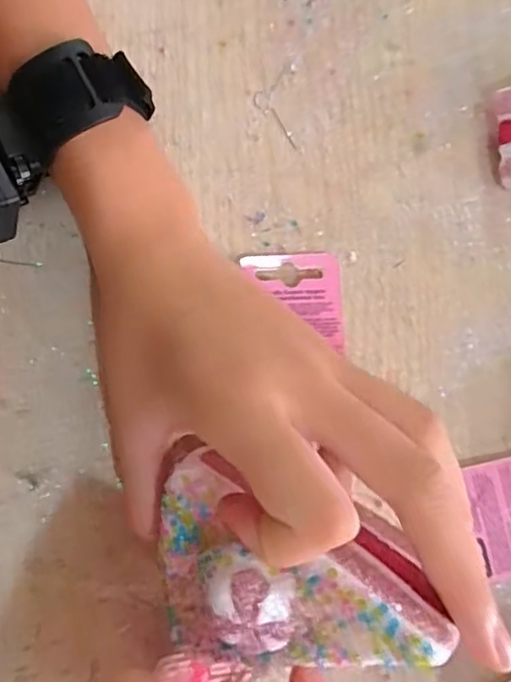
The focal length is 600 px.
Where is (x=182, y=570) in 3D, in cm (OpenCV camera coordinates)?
(-2.8, 7.2, 21.8)

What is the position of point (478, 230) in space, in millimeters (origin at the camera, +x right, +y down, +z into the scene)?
(98, -57, 303)

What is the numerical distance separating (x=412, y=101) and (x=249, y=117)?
0.080 metres

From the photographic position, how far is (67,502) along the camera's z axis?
253 mm

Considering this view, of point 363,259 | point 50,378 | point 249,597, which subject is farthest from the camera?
point 363,259

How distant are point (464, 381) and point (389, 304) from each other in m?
0.045

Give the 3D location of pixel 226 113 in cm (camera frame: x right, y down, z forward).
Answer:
(-1.4, -11.0, 27.2)

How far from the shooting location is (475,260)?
303 millimetres

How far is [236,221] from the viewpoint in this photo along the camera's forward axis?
274mm

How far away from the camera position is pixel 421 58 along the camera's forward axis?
298 millimetres

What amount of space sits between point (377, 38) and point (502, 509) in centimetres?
21.7

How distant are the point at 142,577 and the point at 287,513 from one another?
11.4cm

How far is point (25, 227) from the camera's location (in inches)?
9.69

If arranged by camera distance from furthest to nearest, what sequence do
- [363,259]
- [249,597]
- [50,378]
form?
1. [363,259]
2. [50,378]
3. [249,597]

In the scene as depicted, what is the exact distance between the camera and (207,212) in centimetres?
27.1

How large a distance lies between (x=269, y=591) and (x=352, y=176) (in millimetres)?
181

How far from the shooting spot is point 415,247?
0.296 meters

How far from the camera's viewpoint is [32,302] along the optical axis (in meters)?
0.248

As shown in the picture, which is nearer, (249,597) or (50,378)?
(249,597)

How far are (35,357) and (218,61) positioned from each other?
163 millimetres

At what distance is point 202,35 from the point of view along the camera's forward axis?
0.269 m
